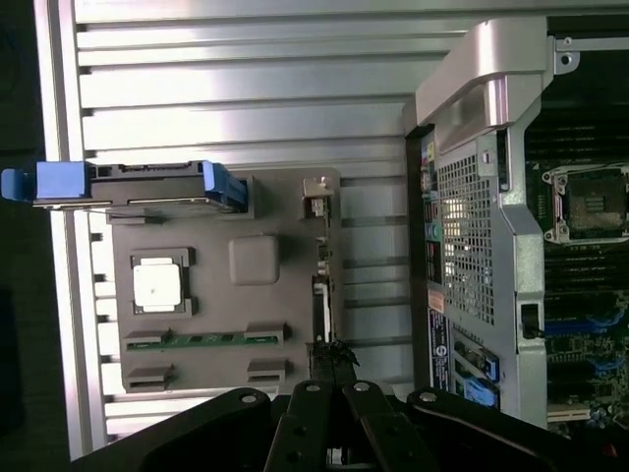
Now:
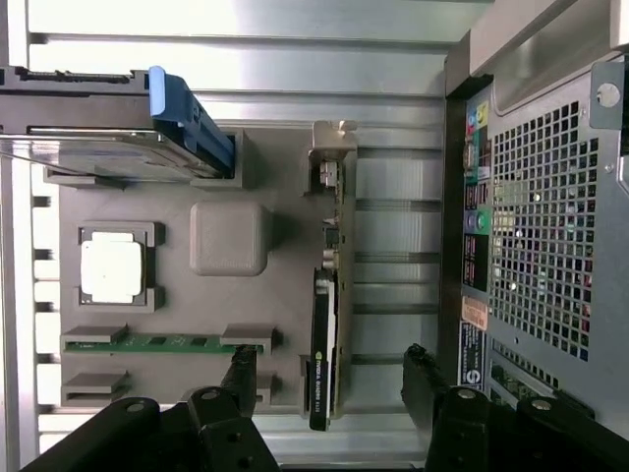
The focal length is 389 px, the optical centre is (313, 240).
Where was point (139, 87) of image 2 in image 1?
[194, 170]
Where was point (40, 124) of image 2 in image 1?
[135, 198]
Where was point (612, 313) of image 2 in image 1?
[502, 292]
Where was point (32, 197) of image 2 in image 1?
[90, 234]
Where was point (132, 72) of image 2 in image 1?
[189, 162]
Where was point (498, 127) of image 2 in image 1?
[440, 163]
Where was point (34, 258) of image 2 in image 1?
[94, 281]
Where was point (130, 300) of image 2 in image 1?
[172, 308]
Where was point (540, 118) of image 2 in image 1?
[461, 161]
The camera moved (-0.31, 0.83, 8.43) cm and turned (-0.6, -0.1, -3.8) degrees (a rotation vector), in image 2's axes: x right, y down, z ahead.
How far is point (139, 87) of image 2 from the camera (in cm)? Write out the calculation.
In image 1: (194, 170)
Lens distortion: small
Without the rotation = (194, 170) rotated by (0.6, 0.1, 3.8) degrees = (200, 158)
Parallax in y = 158 - 87 = 71 px
Pixels from centre = 158 - 240 = -82 px
Depth = (focal length * move down - pixels from centre * move ahead) / parallax = (389 * 0.83 - (-82) * 8.43) / 71 = (322.87 - (-691.26)) / 71 = 1014.13 / 71 = 14.3 cm
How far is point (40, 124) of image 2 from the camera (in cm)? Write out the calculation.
In image 1: (135, 198)
Lens distortion: small
Without the rotation = (135, 198) rotated by (0.6, 0.1, 3.8) degrees = (139, 182)
Parallax in x = 139 - 40 = 99 px
Pixels from centre = 139 - 313 = -174 px
Depth = (focal length * move right - pixels from centre * move ahead) / parallax = (389 * (-0.31) - (-174) * 8.43) / 99 = (-120.59 - (-1466.82)) / 99 = 1346.23 / 99 = 13.6 cm
